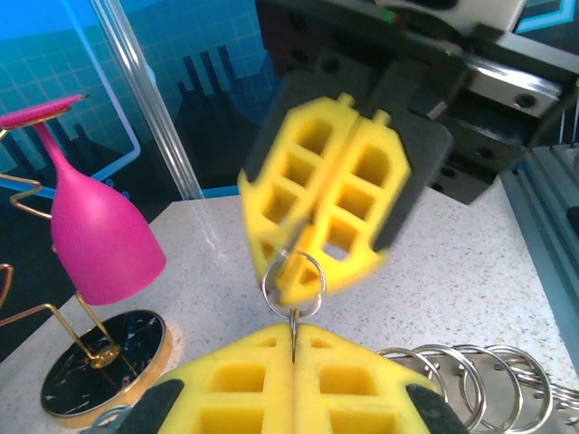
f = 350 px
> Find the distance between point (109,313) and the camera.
~54 cm
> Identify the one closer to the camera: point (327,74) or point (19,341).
point (327,74)
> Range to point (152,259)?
~33 cm
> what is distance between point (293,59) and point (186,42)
~69 cm
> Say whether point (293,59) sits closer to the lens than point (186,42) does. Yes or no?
yes
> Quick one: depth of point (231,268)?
~56 cm
